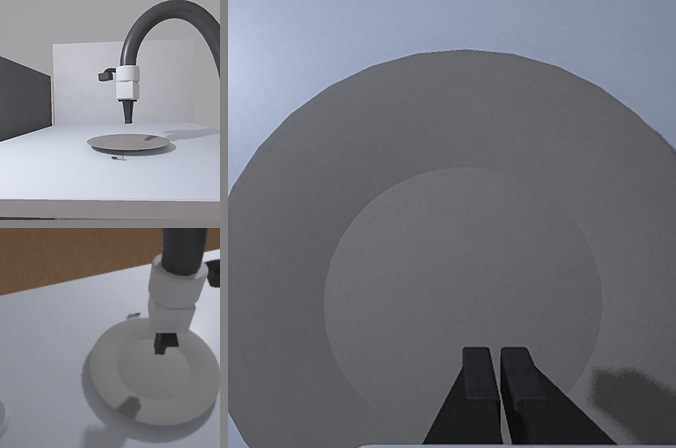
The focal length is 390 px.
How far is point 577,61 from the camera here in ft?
0.654

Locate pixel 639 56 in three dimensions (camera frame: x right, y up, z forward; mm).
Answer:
(97, 87, 199)

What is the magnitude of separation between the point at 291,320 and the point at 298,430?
57 mm

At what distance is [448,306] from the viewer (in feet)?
0.687

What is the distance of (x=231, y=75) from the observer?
0.199m

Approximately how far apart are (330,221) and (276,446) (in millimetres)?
118

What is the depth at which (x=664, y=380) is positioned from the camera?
8.05 inches

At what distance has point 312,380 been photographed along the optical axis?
8.23 inches

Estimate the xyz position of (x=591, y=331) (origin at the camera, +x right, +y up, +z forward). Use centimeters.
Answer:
(7.5, -5.7, 21.2)

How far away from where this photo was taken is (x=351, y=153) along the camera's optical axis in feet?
0.633

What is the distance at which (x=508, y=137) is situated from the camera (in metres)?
0.194

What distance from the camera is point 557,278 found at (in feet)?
0.683

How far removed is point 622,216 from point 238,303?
0.198 m

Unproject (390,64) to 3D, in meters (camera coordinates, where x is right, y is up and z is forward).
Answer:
(-0.029, 0.075, 0.182)

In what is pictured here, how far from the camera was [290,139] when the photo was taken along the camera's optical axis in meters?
0.186
